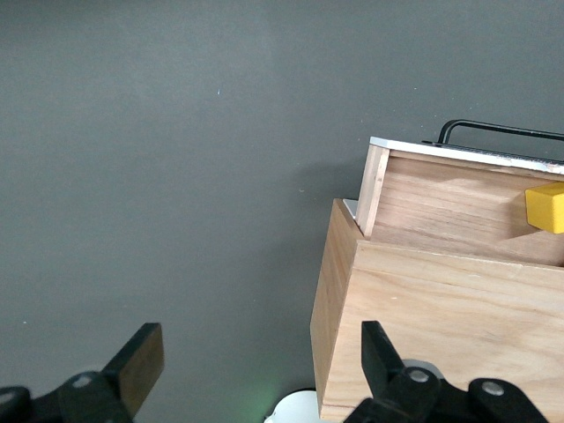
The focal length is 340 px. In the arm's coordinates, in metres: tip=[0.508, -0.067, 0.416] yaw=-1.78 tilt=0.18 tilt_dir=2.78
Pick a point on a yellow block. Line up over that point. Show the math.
Yellow block: at (545, 200)
Spot straight below the gripper: (285, 186)
Gap right in the image: about 0.323 m
Gap up in the image: about 0.004 m
Image right, in the arm's axes = (cos(yaw), sin(yaw)) = (cos(-1.78), sin(-1.78)) = (-0.208, -0.978)
Image up, in the arm's axes = (-sin(yaw), cos(yaw)) = (0.978, -0.208)
Move = gap right * image right + gap up * image up = 0.323 * (-0.208, -0.978) + 0.004 * (0.978, -0.208) = (-0.063, -0.317) m
Target = tip + move = (0.508, -0.067) + (-0.063, -0.317) = (0.445, -0.384) m
Length of the move = sqrt((-0.063)^2 + (-0.317)^2) = 0.323 m
Lined up before moving (within 0.02 m)? 0.323 >= 0.02, so no
